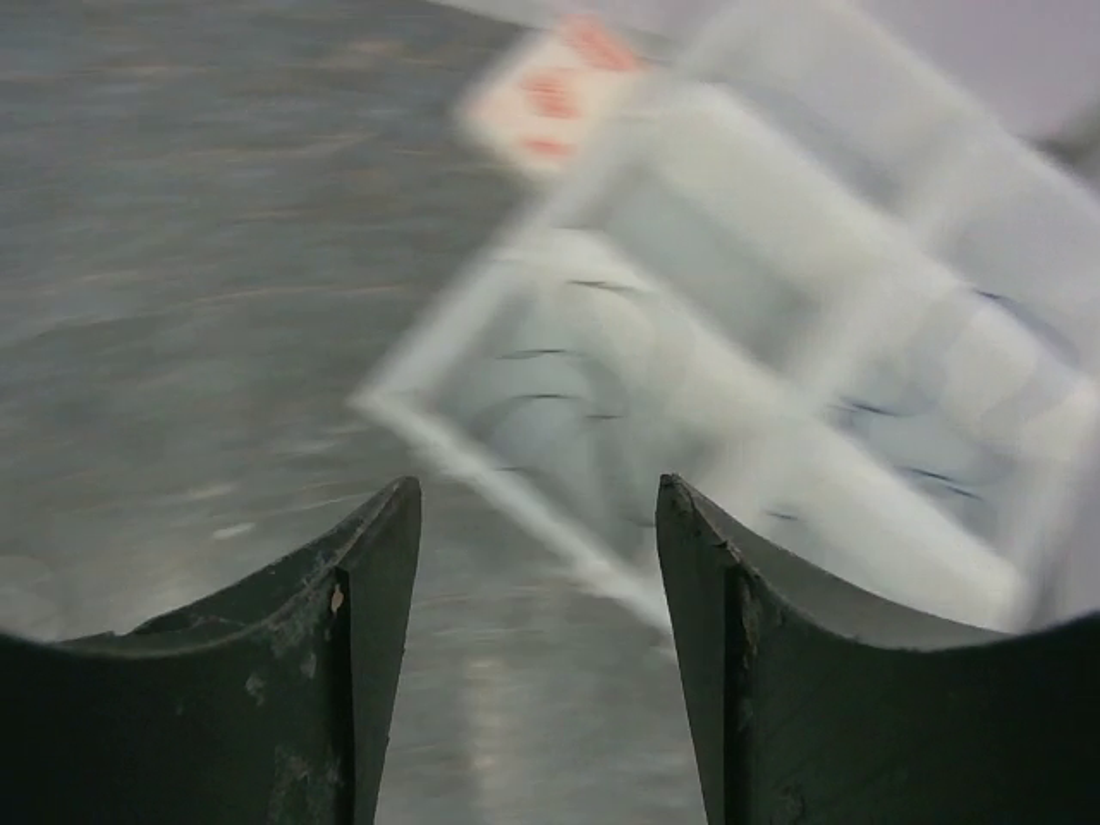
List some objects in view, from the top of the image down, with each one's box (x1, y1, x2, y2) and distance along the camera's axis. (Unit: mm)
- white and red card: [459, 15, 645, 180]; 401 mm
- white compartment tray: [356, 74, 1100, 629]; 417 mm

